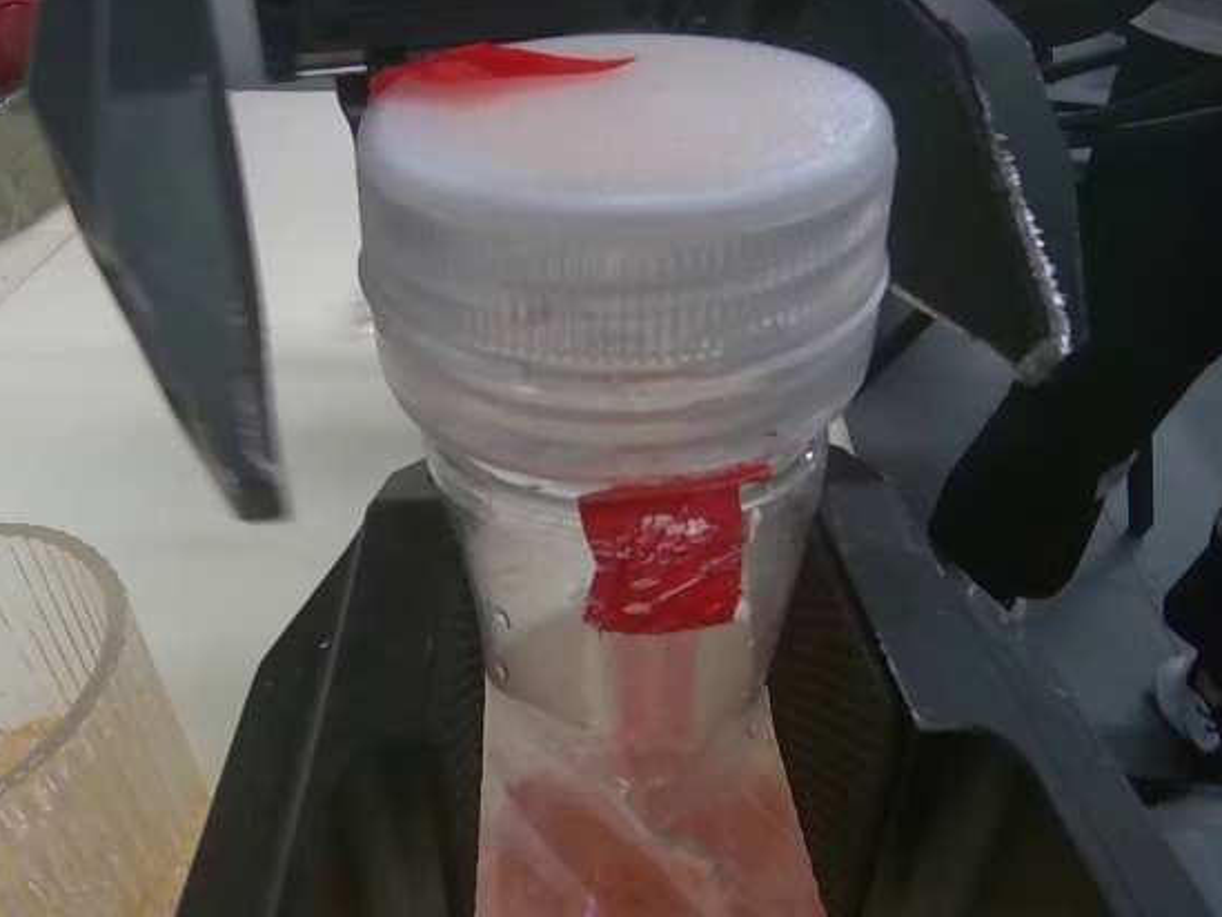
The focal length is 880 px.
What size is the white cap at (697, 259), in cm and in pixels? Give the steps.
True size ≈ 3.6 cm
Edge pixels: (361, 259), (884, 259)
Size in pixels = 884 - 361 = 523 px
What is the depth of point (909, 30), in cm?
8.3
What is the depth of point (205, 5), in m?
0.084
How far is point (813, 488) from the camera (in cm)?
6.6
